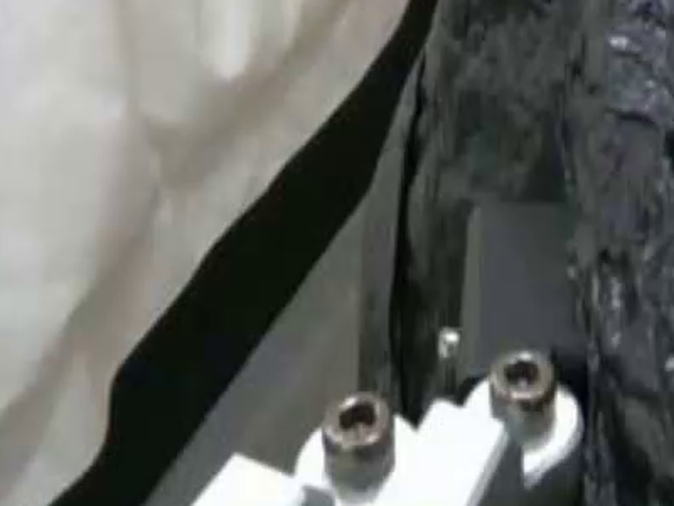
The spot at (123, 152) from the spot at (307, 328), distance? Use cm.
20.8cm
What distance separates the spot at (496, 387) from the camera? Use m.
0.093m
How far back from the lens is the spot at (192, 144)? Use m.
0.421m
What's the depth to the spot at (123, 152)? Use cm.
38.1cm
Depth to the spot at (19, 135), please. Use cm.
33.9cm
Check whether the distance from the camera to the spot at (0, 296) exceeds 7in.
yes
